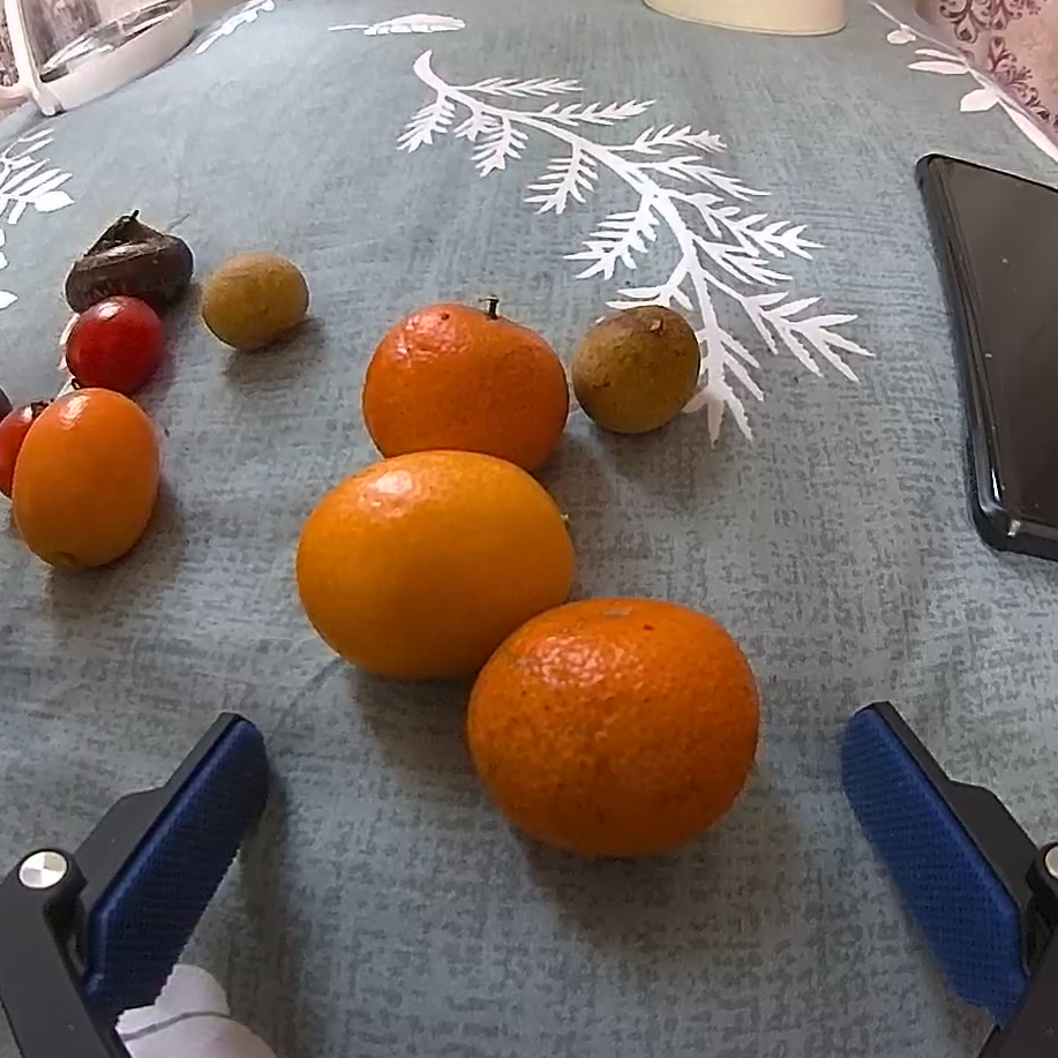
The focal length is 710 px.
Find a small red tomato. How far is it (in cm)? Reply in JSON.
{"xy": [112, 349], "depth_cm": 16.2}
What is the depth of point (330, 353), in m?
0.17
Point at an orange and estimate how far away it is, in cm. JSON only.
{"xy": [613, 723], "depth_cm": 8.2}
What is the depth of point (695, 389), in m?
0.15
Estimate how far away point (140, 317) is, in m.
0.17
